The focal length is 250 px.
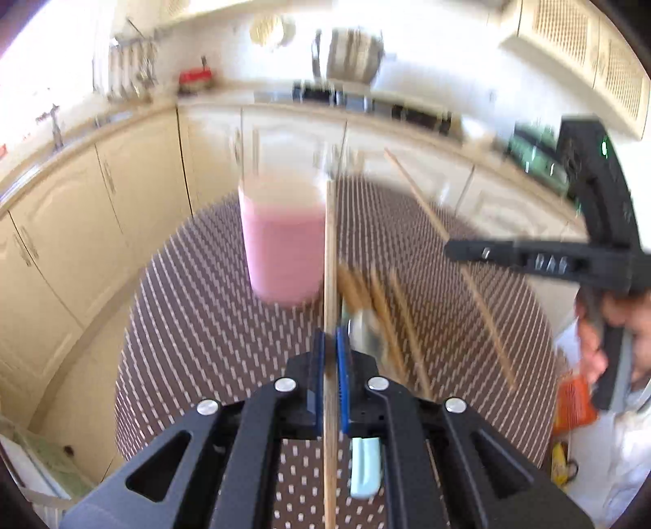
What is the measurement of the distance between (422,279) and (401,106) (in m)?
0.80

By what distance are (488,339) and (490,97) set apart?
46.90 inches

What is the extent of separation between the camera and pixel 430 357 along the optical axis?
21.4 centimetres

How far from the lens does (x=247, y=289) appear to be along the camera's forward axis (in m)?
0.24

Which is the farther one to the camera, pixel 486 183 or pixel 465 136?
pixel 465 136

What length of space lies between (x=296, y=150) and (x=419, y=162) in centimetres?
41.9

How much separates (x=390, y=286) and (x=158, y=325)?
248 millimetres

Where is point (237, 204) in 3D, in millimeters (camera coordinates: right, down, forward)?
(-135, -100, 346)

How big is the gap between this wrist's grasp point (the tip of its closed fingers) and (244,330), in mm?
111

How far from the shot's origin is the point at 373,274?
0.28m

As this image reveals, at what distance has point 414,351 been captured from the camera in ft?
0.72

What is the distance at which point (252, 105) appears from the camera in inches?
28.35

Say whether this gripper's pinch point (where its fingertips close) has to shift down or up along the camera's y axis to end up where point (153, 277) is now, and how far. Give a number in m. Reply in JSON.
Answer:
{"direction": "up", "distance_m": 0.029}

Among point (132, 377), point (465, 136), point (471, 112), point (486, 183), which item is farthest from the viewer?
point (471, 112)

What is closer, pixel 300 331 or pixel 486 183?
pixel 300 331

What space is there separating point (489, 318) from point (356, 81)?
0.92 meters

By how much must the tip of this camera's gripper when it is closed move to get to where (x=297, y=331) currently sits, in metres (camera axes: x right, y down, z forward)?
(-0.028, 0.018, 0.089)

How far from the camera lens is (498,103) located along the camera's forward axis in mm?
772

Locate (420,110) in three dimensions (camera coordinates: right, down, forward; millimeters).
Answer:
(342, -606, 751)

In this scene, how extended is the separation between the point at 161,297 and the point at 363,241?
0.25 m

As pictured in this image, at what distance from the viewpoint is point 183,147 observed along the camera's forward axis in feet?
3.09

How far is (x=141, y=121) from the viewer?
64.6 centimetres

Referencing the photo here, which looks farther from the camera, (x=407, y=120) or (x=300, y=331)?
(x=407, y=120)

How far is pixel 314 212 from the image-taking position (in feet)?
0.60

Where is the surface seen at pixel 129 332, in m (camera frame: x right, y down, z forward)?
(-0.196, 0.059, 0.184)

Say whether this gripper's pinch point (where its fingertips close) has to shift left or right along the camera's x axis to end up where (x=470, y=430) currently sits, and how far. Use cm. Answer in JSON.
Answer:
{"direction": "right", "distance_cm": 4.1}

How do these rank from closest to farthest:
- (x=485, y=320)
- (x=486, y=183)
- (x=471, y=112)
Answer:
1. (x=485, y=320)
2. (x=486, y=183)
3. (x=471, y=112)
